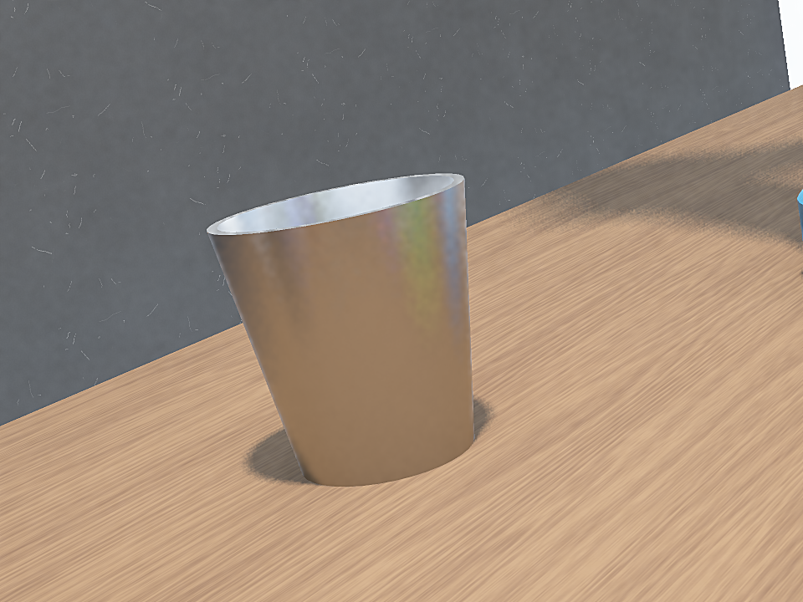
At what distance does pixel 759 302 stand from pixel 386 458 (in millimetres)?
178

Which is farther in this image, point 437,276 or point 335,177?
point 335,177

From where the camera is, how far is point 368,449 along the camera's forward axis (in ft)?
1.177

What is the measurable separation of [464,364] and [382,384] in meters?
0.029

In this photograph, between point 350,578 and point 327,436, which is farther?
point 327,436

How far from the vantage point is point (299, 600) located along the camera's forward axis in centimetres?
29.7

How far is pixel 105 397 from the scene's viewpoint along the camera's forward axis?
1.727 ft

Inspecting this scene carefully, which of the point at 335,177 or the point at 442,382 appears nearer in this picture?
the point at 442,382

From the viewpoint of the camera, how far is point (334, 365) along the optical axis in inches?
13.81

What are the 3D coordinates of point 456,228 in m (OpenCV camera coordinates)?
(0.015, -0.020, 0.359)

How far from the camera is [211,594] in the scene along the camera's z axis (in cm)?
31.0

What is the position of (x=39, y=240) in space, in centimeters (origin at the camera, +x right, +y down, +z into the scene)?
(-17.8, -3.0, 64.4)

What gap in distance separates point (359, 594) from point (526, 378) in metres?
0.156

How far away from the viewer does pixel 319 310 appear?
34.5 centimetres

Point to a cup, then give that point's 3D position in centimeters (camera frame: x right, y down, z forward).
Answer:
(360,323), at (-1.1, 0.6, 34.6)

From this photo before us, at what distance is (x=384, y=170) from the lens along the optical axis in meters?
0.855

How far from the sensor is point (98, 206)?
26.48 inches
